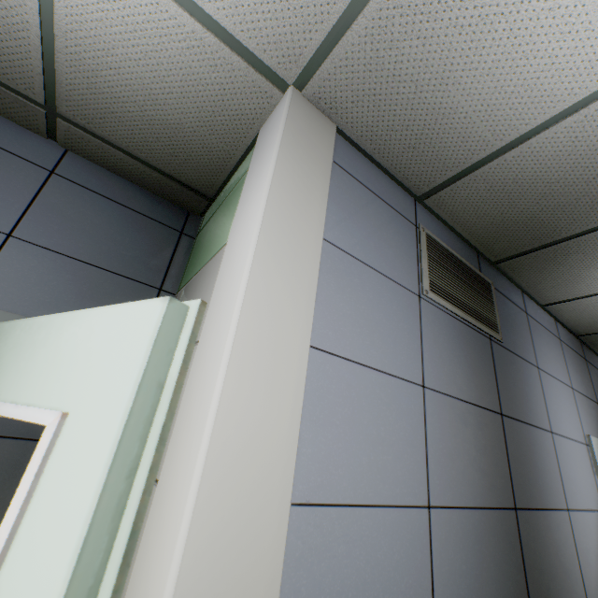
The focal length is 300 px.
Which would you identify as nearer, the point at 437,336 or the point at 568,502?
the point at 437,336

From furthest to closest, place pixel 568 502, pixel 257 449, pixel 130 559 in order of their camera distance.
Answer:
pixel 568 502
pixel 257 449
pixel 130 559

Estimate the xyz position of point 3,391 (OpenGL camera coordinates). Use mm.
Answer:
(-883, -275, -893)

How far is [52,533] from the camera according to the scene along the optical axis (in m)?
0.54

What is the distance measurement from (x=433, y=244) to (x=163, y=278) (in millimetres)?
1818

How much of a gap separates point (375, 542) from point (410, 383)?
63 cm

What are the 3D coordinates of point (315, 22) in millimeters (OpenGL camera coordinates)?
(65, 1100, -1191)

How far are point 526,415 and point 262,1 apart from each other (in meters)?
2.75

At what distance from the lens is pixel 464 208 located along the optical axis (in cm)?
195

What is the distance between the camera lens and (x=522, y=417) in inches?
79.4

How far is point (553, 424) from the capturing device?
7.59 ft

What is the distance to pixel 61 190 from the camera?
6.11 ft

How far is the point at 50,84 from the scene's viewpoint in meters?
1.58

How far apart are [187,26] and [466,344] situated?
7.02 ft

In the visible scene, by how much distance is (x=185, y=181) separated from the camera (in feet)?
6.76

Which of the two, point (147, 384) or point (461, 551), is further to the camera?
point (461, 551)

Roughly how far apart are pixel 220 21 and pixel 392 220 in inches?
47.3

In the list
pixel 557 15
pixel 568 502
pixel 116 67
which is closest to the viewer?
pixel 557 15

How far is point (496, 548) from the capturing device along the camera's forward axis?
1.43 metres

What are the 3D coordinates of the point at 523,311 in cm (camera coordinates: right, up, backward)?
(198, -11, -263)

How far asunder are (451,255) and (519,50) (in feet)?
3.61

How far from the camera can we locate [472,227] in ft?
6.86

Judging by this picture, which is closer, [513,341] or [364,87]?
[364,87]
